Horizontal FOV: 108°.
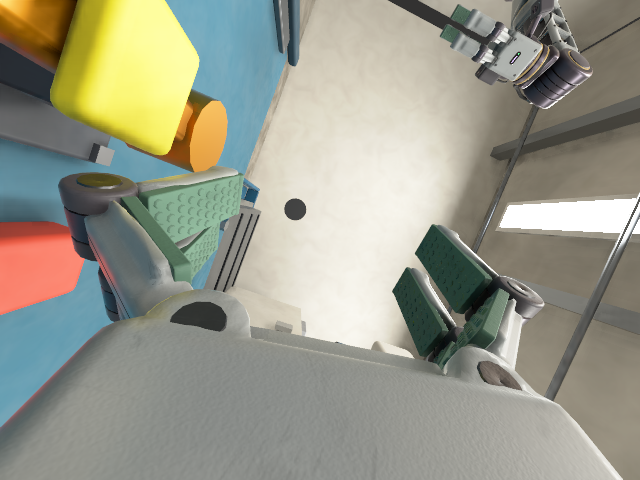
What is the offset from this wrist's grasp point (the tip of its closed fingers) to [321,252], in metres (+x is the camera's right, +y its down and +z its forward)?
(0.029, 0.244, 4.393)

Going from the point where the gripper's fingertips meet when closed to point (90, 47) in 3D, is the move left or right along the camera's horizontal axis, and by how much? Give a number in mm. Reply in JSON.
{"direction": "left", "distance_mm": 64}

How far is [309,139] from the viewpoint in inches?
169.13

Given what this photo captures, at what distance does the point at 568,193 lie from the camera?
11.152 feet

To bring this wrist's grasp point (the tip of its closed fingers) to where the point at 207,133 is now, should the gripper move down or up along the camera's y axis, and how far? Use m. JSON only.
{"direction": "up", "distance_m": 0.069}

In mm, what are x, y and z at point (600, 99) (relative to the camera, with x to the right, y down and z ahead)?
(4159, -2083, 3449)

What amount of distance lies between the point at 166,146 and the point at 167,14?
0.150 feet

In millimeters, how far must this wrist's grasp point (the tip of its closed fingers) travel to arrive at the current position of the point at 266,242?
4394

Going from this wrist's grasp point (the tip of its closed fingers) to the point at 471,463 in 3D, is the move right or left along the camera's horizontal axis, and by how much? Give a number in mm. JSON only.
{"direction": "right", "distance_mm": 18}

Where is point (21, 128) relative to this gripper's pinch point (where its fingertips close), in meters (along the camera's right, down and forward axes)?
(-0.199, -0.073, 0.026)

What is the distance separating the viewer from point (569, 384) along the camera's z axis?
2651 millimetres

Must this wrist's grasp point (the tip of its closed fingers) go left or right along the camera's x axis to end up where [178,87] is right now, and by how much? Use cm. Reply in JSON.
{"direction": "left", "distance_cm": 6.0}

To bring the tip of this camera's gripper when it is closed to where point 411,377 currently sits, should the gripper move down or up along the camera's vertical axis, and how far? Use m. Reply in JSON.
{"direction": "down", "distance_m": 0.024}

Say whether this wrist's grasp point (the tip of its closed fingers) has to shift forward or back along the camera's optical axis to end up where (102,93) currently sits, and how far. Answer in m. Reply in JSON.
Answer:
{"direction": "back", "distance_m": 0.061}

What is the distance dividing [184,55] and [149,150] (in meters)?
0.041

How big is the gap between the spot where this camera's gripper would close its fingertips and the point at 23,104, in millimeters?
213

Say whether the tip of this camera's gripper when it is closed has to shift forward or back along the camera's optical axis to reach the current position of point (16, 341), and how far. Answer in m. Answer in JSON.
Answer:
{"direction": "forward", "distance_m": 0.093}

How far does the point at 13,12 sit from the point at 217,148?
12.3cm

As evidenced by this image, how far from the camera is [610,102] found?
3.306 meters

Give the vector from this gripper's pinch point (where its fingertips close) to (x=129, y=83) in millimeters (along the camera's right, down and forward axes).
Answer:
(-62, -49, -54)
